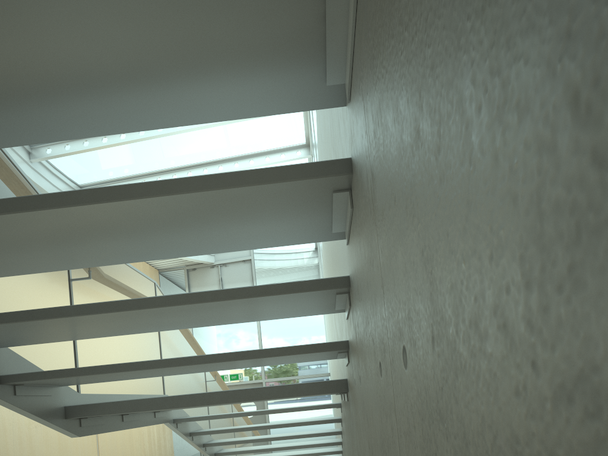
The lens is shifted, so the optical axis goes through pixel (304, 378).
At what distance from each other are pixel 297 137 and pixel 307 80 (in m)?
8.93

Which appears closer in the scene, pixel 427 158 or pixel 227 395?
pixel 427 158

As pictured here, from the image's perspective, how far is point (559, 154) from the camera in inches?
8.3

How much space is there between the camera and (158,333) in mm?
4428

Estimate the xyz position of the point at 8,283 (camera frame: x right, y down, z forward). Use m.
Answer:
(-1.37, -0.44, 2.34)

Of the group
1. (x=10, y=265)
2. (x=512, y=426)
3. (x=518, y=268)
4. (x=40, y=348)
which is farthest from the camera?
(x=40, y=348)

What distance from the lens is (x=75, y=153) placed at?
7.97 metres

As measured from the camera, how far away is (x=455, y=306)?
0.39 meters

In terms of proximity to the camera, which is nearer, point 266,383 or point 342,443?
point 342,443

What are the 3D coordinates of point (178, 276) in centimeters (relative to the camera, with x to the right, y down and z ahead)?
(-368, -300, 1476)

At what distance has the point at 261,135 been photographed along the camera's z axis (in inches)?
349

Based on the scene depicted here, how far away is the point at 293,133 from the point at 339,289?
839 centimetres

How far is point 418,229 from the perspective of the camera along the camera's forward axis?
0.50m

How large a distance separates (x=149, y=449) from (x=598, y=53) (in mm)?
13200

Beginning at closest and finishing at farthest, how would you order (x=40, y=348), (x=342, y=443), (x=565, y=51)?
1. (x=565, y=51)
2. (x=40, y=348)
3. (x=342, y=443)

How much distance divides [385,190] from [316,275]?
14138mm

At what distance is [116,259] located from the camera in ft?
5.31

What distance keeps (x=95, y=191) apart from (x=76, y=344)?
1942 mm

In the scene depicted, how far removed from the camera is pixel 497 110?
270 millimetres

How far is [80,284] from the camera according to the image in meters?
3.06

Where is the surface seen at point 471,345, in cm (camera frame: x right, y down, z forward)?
(12, -2, 36)

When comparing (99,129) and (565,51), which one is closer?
(565,51)

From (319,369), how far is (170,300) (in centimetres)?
1284
